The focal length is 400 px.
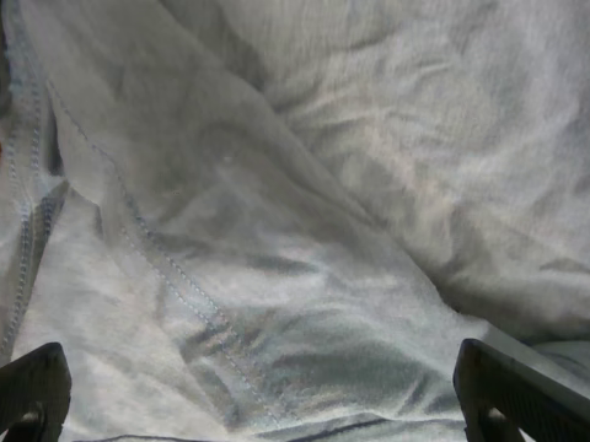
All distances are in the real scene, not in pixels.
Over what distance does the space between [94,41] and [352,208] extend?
88mm

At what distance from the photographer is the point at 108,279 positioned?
126 mm

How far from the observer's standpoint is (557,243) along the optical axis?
0.475 feet

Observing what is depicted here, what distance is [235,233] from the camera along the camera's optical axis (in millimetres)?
118

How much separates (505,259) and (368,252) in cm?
5.4

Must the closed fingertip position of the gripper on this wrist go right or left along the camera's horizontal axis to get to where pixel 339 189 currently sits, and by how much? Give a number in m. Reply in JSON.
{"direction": "right", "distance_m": 0.022}

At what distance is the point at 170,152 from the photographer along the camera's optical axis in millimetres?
111

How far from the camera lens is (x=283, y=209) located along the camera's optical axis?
0.120 metres

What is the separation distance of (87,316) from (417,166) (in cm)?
11.9

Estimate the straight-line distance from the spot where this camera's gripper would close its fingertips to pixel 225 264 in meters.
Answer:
0.035

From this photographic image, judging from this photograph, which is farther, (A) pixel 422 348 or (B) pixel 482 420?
(A) pixel 422 348

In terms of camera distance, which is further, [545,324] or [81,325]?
[545,324]

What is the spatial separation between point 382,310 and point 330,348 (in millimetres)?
22

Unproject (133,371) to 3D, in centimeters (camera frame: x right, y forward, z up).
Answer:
(-5.6, 13.4, -5.2)

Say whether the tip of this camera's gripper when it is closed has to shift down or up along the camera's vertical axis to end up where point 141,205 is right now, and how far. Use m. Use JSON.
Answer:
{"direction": "up", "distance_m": 0.038}

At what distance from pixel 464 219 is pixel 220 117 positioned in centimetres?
8.8

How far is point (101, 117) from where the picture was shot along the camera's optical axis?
0.105 metres

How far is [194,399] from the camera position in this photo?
5.44 inches

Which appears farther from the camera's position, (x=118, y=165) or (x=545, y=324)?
(x=545, y=324)

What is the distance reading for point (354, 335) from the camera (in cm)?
13.7

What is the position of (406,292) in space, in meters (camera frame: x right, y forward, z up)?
(0.035, 0.128, -0.023)

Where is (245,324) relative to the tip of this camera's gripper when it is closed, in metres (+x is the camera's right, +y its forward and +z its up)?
(-0.008, 0.033, 0.000)

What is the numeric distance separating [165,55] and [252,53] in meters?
0.027

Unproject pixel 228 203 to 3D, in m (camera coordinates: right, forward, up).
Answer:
(-0.020, 0.117, 0.005)

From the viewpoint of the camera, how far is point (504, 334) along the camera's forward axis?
136 mm

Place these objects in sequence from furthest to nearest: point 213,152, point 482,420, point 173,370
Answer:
point 173,370
point 213,152
point 482,420

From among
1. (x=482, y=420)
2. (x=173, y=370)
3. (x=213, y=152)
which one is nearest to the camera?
(x=482, y=420)
